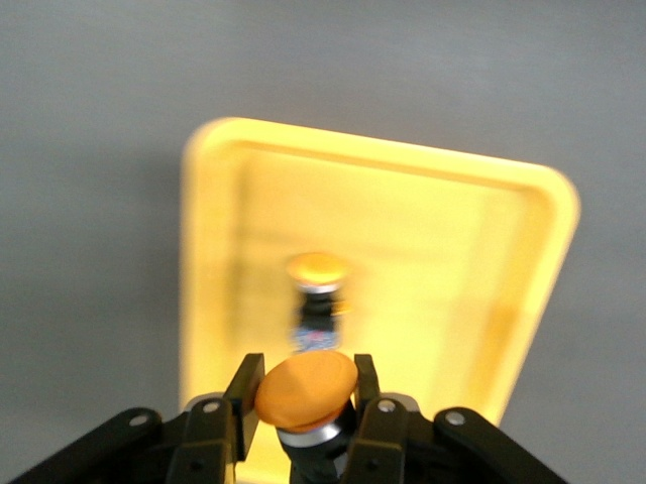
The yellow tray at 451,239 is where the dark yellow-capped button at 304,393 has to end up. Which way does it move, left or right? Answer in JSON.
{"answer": "right"}
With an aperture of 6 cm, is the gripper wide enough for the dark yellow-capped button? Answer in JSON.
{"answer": true}
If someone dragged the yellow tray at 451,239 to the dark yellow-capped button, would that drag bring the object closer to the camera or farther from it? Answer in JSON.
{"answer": "closer"}
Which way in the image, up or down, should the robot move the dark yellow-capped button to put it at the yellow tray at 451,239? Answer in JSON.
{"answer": "up"}
